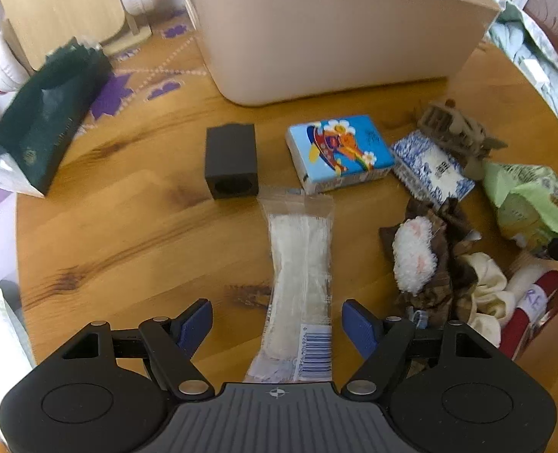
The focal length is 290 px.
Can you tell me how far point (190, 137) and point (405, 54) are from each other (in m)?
0.20

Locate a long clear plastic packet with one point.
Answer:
[301,261]

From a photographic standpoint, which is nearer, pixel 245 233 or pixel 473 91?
pixel 245 233

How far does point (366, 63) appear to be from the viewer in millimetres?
201

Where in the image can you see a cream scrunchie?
(485, 287)

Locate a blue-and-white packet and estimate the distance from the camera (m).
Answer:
[431, 168], 0.187 m

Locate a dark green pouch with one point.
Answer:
(45, 116)

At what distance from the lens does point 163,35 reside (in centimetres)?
27.2

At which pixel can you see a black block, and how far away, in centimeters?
(232, 160), 17.0 centimeters

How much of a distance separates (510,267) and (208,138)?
262 millimetres

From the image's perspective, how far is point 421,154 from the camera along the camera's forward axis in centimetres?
19.2

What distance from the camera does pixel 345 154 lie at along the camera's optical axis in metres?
0.19

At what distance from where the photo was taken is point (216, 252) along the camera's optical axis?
0.603ft

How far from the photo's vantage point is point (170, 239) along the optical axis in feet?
0.59

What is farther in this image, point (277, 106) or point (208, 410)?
point (277, 106)

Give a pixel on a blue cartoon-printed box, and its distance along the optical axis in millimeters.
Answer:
(337,150), 191 millimeters

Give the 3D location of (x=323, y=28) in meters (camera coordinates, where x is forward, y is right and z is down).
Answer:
(0.150, 0.028, -0.129)

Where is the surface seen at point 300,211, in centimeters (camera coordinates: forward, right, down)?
(19.1, 1.4, -1.0)

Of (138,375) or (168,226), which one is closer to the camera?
(138,375)

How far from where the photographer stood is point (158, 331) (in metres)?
0.09

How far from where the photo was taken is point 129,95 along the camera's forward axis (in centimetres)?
23.2

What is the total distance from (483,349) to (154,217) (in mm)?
196

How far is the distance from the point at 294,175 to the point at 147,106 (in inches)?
6.02
